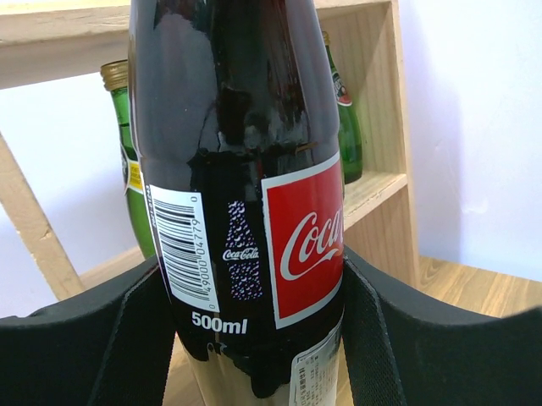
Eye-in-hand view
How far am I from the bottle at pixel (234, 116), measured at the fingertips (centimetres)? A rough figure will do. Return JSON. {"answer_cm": 8}
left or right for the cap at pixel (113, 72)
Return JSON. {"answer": "left"}
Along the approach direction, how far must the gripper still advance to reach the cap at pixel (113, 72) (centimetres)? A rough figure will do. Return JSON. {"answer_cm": 12}
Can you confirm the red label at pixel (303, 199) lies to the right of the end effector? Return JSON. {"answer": true}
